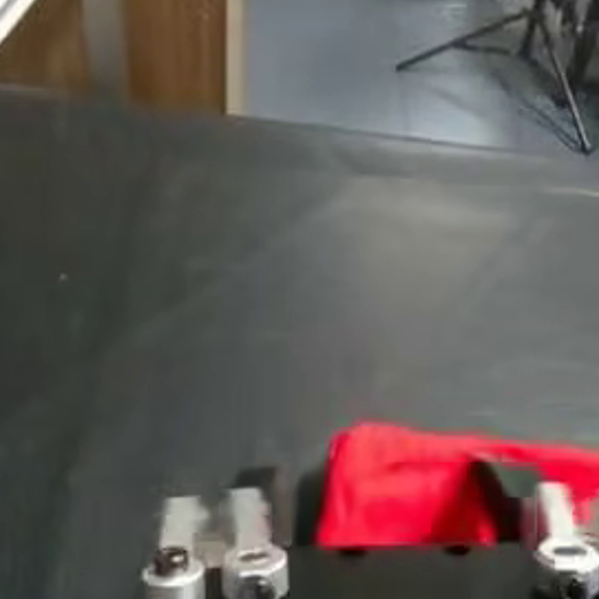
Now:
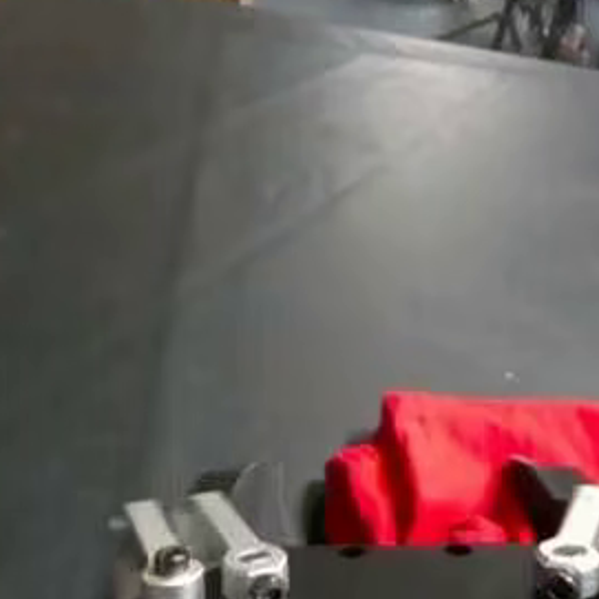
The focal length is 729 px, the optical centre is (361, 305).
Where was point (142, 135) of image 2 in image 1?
[2, 390]
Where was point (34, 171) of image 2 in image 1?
out of view
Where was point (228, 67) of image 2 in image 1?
[157, 228]
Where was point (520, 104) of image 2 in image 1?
[575, 248]
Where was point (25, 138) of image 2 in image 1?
out of view
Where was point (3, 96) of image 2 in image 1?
out of view
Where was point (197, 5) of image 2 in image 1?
[128, 118]
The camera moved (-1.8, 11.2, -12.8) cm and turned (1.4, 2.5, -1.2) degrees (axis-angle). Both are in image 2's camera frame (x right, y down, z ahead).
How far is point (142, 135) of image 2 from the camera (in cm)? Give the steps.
In image 1: (2, 390)
Lens distortion: small
With the camera's turn undone = (2, 390) rotated by (-1.4, -2.5, 1.2) degrees = (-42, 402)
Disparity in y = 402 - 135 = 267 px
Pixels from centre = 402 - 305 = 97 px
Depth = (focal length * move down - pixels from centre * move ahead) / disparity = (729 * 11.2 - 97 * (-12.8)) / 267 = (8164.8 - (-1241.6)) / 267 = 9406.4 / 267 = 35.2 cm
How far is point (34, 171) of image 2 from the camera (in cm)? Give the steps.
In image 1: out of view, so can't triangulate
Depth: about 31.3 cm
